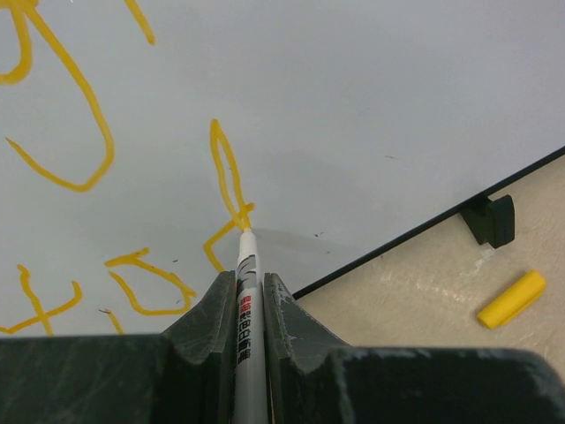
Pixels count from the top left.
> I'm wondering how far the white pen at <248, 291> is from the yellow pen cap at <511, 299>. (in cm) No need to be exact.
Close to 18 centimeters.
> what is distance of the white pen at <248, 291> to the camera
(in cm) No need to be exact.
Close to 11 centimeters.
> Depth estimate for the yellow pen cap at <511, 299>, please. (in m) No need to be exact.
About 0.23 meters from the camera.
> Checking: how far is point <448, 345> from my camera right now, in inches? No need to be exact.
Somewhere near 9 inches.
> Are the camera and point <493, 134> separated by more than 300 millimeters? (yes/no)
no
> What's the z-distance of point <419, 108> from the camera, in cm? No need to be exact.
I'd estimate 18 centimeters.
